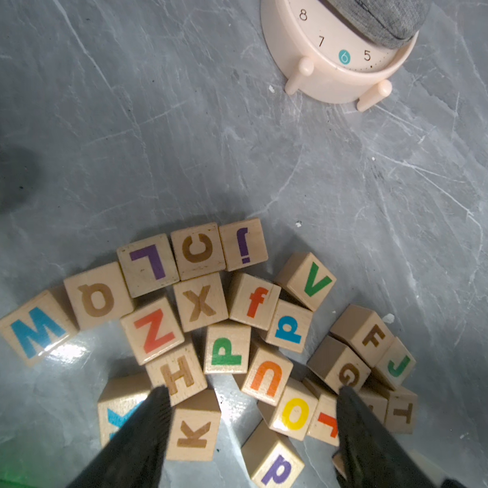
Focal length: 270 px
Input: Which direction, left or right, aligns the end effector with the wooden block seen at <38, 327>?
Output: I'd say left.
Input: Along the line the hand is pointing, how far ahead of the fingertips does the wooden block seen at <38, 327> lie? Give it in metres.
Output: Looks like 0.050 m.
